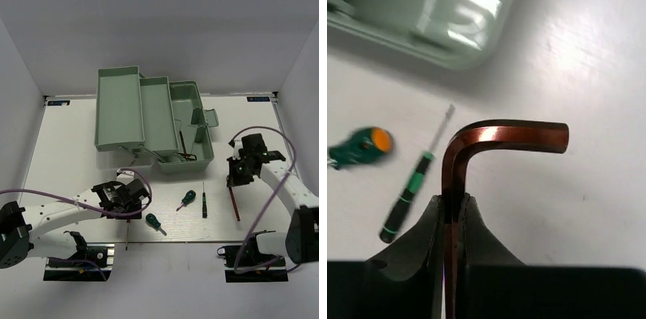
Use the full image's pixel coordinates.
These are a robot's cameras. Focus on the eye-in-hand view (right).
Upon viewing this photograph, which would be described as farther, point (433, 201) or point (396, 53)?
point (396, 53)

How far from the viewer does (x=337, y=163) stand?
0.982 feet

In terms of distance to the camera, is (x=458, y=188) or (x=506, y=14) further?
(x=506, y=14)

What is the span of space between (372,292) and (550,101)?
10.23 inches

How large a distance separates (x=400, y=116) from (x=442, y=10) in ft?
0.33

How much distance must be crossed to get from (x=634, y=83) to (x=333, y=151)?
0.27 metres

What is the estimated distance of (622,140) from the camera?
28.0 cm

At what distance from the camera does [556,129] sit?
115mm

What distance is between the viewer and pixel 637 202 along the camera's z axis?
0.29 m

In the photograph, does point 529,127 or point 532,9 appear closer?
point 529,127

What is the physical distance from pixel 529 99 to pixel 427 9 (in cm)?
11.8

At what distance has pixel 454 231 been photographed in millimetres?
141

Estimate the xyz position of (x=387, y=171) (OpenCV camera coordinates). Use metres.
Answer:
(-0.098, 0.012, 0.319)

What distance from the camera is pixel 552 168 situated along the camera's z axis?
29.3 cm

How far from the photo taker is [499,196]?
0.30m

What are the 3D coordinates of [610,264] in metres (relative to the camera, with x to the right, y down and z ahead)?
(0.112, 0.095, 0.299)

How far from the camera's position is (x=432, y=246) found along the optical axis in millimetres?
89
